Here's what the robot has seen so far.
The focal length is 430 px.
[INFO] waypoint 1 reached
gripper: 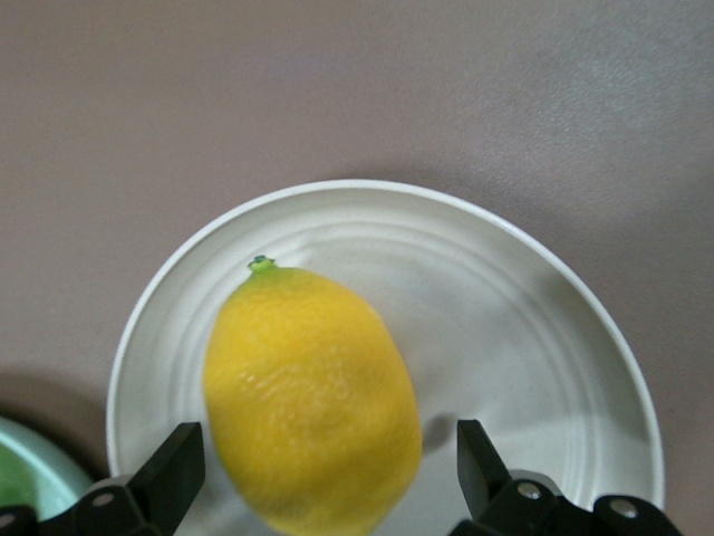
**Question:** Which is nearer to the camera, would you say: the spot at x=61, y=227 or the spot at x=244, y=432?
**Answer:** the spot at x=244, y=432

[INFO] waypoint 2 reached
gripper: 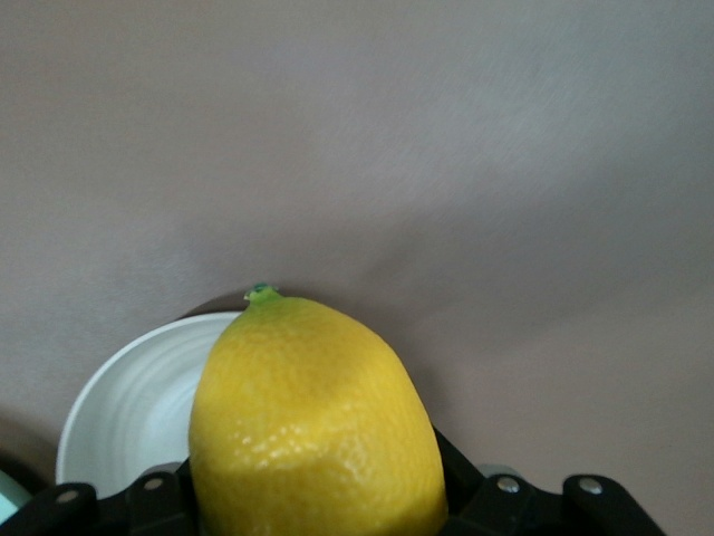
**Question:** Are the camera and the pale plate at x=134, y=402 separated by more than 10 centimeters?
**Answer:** yes

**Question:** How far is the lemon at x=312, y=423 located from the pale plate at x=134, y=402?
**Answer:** 17.3 centimeters

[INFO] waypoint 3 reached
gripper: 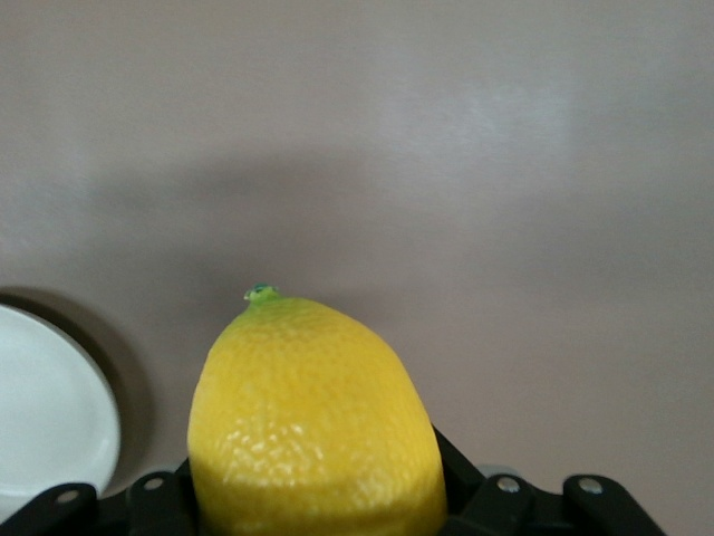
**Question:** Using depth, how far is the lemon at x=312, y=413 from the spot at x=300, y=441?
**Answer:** 0.6 centimeters

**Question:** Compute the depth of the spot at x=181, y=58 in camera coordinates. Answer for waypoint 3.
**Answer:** 28.3 centimeters

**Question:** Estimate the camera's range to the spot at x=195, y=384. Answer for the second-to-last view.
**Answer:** 22.6 centimeters

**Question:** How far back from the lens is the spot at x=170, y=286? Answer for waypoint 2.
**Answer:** 22.7 centimeters

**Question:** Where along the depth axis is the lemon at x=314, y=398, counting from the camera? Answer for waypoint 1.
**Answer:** 11.5 centimeters

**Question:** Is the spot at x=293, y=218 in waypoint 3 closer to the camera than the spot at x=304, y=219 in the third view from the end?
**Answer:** no

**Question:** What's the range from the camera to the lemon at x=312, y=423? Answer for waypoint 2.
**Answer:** 9.5 centimeters

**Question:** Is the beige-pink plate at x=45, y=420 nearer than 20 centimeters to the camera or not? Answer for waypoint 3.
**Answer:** no

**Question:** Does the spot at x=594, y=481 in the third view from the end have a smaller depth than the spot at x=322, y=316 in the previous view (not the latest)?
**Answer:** no

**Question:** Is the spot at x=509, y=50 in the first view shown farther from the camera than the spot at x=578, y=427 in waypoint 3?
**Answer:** no

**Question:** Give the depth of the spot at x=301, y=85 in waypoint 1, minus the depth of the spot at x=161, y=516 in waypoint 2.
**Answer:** 7.9 centimeters

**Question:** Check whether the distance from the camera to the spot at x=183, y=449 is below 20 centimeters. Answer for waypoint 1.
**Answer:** yes

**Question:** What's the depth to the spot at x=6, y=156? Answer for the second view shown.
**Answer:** 22.0 centimeters

